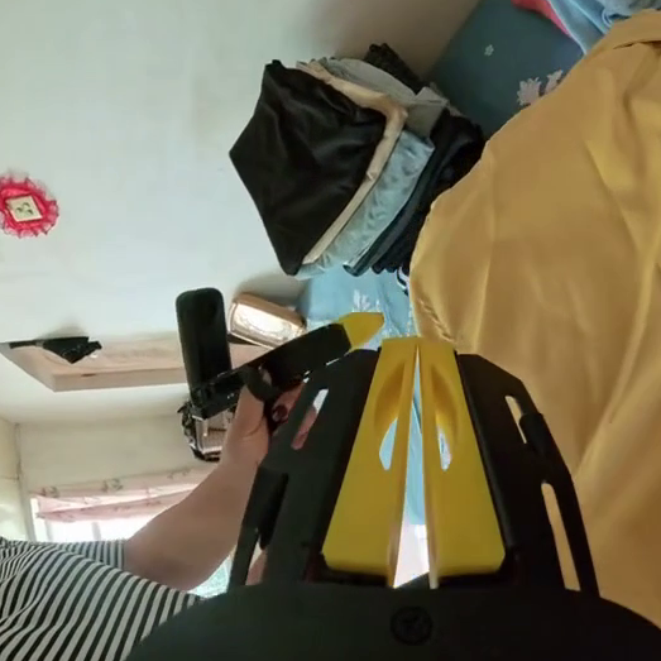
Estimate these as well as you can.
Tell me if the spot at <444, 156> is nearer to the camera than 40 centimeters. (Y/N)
N

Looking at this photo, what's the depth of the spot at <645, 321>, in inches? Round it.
Approximately 7 inches.

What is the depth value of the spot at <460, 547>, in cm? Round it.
Maybe 6 centimeters.

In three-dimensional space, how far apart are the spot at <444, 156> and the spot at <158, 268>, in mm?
It's about 1661 millimeters.

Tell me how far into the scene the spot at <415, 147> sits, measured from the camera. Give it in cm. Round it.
About 52 centimeters.

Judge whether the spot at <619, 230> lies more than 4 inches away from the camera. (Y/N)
Y

